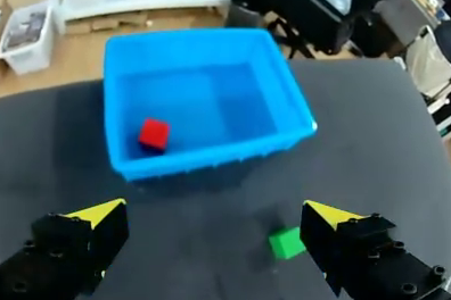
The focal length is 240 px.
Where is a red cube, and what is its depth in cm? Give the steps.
Pixel: (155, 133)
Opposite edges: (150, 149), (158, 119)
Span in pixels = sqrt((158 - 150)^2 + (149 - 119)^2) = 31 px
Physical span ≈ 3.5 cm
Depth = focal length * physical span / span in pixels = 240 * 3.5 / 31 = 27.1 cm
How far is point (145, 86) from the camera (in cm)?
32.2
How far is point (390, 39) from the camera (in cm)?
189.2
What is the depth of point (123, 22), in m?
1.369
